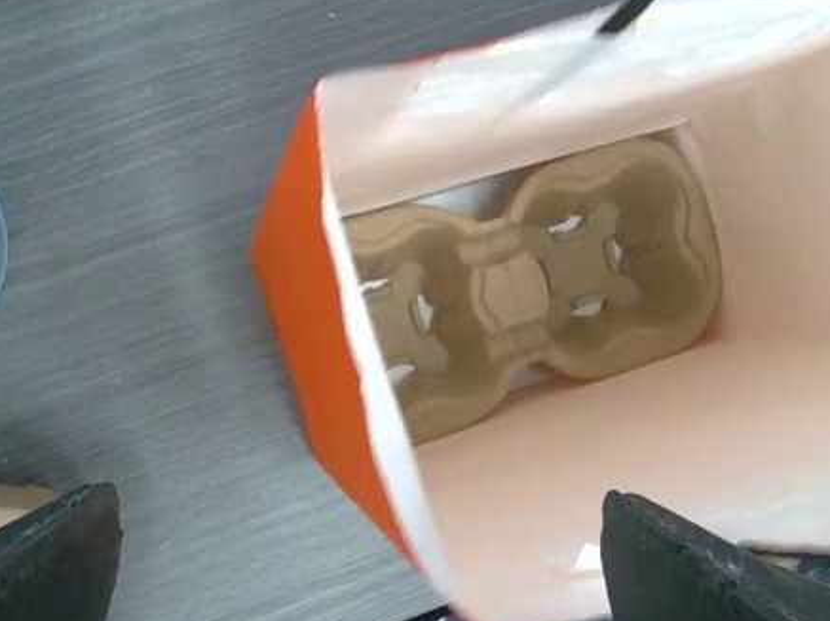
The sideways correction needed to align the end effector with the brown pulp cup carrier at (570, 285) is 11 cm right.
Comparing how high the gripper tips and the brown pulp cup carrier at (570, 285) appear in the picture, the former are lower.
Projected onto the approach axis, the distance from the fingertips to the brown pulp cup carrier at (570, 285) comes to 24 cm.
